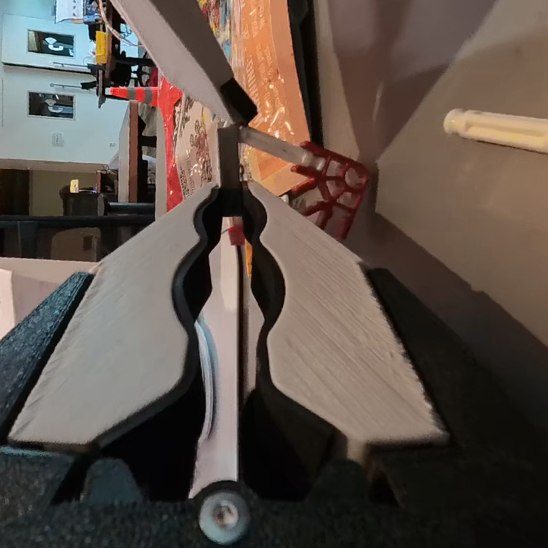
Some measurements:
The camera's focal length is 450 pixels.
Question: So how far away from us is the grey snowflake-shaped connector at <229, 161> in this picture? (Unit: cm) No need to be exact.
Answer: Around 13 centimetres.

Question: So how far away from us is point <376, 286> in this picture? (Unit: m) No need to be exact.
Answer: About 0.09 metres.

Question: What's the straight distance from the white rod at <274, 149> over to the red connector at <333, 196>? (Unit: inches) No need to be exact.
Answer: Just about 1 inch.

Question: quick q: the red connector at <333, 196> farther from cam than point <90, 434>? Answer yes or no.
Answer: yes

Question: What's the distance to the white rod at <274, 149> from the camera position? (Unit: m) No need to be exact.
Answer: Its depth is about 0.14 metres.

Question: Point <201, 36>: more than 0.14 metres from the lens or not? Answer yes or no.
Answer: no

